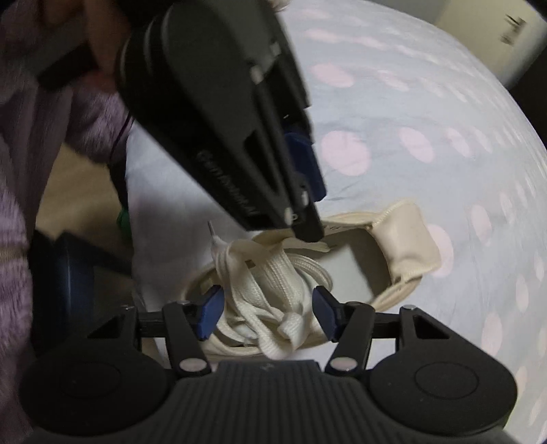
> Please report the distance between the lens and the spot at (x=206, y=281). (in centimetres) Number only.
18.6
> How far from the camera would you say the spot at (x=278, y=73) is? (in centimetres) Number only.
11.1
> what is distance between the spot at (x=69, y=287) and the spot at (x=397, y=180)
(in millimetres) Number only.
435
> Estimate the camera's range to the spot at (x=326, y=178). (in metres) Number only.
0.284
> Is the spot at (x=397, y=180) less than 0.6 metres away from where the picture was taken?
yes
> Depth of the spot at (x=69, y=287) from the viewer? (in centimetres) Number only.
23.3
